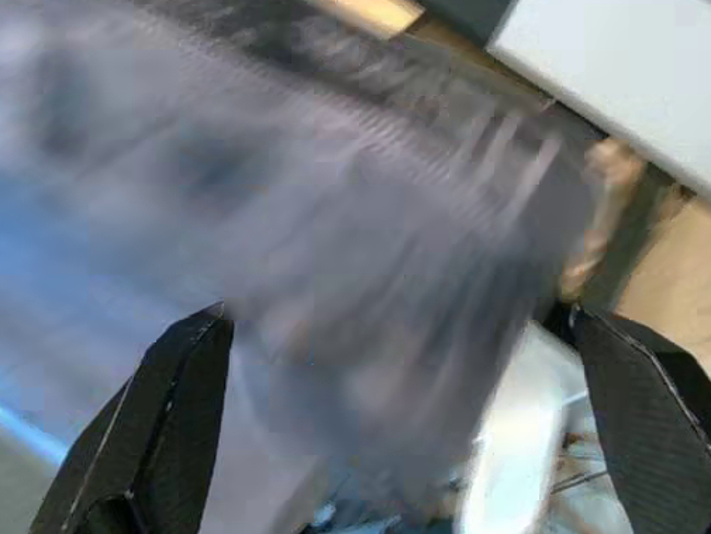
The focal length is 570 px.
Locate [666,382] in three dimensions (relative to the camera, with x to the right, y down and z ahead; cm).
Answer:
(4.4, 1.6, 8.1)

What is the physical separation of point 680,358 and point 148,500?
0.076 m

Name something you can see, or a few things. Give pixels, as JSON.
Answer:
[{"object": "blurred pale-blue garment", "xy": [234, 238]}]

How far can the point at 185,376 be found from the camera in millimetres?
86

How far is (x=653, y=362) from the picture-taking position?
8.4 cm

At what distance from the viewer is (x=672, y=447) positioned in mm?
79

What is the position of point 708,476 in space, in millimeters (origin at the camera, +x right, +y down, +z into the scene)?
(44, 26, 71)

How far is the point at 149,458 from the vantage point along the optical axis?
0.074m

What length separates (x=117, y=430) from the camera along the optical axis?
7.6cm

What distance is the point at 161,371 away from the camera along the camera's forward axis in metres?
0.085

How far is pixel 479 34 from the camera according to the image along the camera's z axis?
3.598 ft

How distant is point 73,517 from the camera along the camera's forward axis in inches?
2.56
